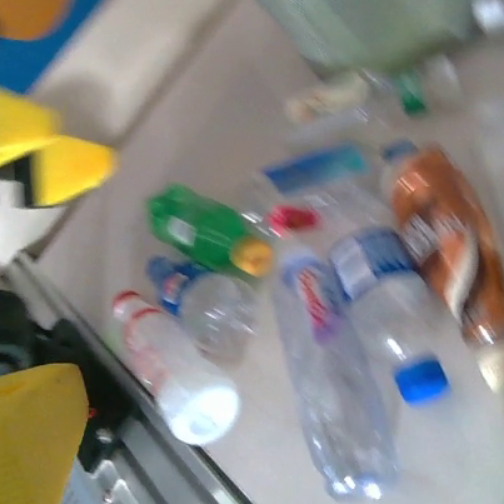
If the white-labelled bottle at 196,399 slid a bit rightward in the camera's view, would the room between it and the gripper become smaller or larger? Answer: Smaller
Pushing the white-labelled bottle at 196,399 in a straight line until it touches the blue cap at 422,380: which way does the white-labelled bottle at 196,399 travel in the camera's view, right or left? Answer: Right
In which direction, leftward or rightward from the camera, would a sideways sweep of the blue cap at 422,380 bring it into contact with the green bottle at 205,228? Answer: Leftward
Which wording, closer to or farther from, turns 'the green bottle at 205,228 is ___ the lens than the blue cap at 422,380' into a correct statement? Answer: Farther from
